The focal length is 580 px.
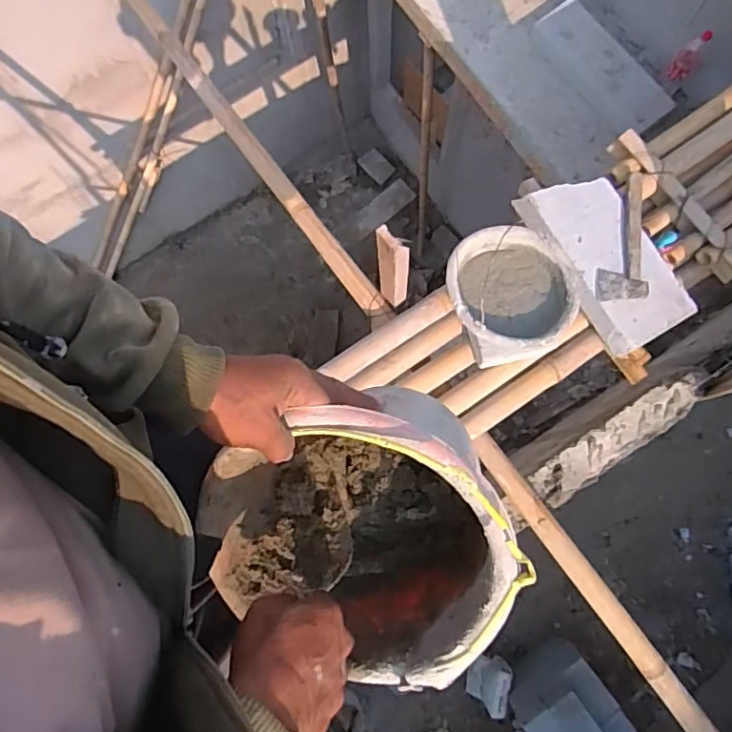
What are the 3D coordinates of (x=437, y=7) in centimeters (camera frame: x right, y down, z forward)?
(29.0, -146.7, 235.3)

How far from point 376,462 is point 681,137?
1322 millimetres

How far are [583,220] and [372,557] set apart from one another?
1.030m

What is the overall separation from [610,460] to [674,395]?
0.244 m

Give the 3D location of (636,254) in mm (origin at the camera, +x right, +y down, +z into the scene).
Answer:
(613, -254, 1305)

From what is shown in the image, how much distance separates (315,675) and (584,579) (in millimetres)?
1096

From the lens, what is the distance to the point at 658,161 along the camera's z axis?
1.386 meters

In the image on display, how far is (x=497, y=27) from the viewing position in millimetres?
2353

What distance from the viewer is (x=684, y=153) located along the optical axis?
4.715 feet

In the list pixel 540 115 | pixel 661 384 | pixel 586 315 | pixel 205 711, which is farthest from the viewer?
pixel 540 115

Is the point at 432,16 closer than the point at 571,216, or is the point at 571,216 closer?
the point at 571,216

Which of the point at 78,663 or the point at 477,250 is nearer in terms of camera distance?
the point at 78,663

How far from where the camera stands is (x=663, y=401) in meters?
1.456

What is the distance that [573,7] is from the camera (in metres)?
2.277

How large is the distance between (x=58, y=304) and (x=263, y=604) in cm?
26.2

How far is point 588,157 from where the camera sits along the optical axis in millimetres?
2203

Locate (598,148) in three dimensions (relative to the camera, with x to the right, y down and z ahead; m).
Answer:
(0.890, -0.835, 2.207)

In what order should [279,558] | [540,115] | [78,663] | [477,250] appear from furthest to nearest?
[540,115] > [477,250] > [279,558] > [78,663]

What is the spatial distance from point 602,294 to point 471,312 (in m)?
0.336

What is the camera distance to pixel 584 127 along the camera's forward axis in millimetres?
2222

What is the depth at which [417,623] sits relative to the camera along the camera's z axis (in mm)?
559

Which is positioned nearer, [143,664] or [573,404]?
[143,664]

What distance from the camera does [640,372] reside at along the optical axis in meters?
1.404
